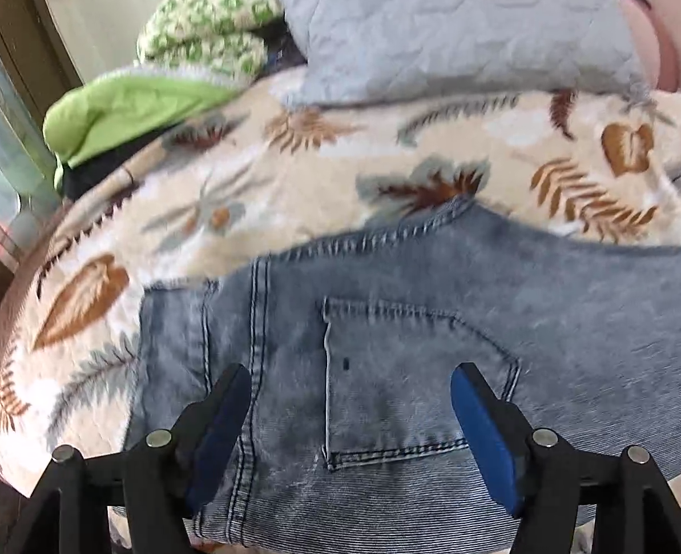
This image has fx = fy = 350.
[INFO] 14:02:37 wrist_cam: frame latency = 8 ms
**Question:** Distance, the bed at <293, 181> to the spot at pixel <488, 401>?
**Answer:** 34.1 centimetres

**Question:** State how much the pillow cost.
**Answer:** I can't tell the pillow's price from the photo.

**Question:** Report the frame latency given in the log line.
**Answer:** The frame latency is 8 ms.

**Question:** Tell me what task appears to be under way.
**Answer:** The gripper seems to be folding or handling a piece of clothing laid out on a bed.

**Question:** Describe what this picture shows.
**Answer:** A pair of grey denim pants lies on a cream blanket with a leaf pattern, with black and blue gripper fingers in front and a light grey pillow and green fabrics behind.

